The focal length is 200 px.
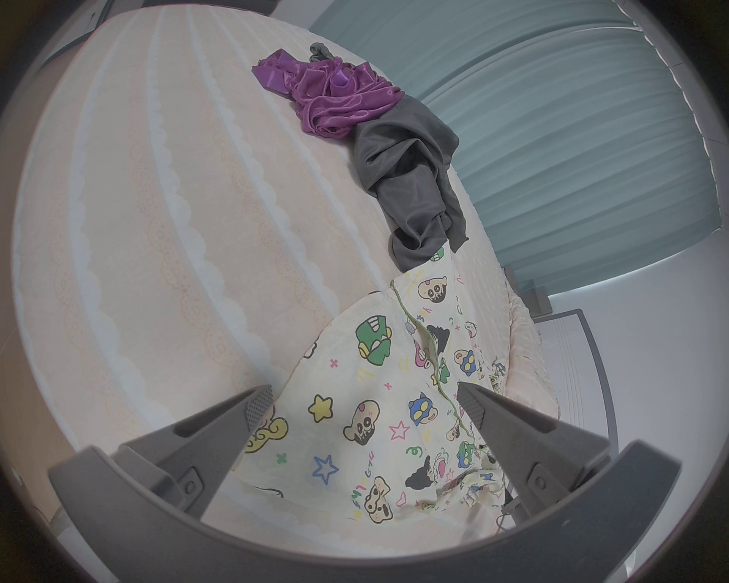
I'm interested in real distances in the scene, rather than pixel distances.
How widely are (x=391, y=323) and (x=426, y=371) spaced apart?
9.3 cm

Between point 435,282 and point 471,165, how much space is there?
1372 mm

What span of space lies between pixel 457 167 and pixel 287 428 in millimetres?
1614

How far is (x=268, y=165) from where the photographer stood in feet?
0.534

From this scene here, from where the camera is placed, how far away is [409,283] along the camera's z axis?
24.9 centimetres

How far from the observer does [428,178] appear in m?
0.262

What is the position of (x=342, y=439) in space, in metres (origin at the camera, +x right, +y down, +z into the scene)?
(-0.018, 0.122, 0.138)

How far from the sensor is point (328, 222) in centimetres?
19.8

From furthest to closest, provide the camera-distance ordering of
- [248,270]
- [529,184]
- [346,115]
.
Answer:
[529,184] > [346,115] > [248,270]

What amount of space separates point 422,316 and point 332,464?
189mm

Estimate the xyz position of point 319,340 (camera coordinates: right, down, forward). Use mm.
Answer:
(-36, 40, 156)

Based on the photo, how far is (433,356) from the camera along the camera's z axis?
0.766 ft

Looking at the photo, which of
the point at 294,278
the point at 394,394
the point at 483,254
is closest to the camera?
the point at 294,278

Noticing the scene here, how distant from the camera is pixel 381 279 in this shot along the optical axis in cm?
23.2

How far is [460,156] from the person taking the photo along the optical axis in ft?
3.679

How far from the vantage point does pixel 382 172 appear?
232mm

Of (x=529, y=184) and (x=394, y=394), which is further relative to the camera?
(x=529, y=184)

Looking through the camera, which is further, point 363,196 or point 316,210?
point 363,196

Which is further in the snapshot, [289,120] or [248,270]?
[289,120]

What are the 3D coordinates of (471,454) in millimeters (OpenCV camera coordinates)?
(188, 286, 254)

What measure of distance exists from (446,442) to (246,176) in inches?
16.15

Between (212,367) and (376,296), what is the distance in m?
0.141

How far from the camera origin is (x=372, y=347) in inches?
7.18
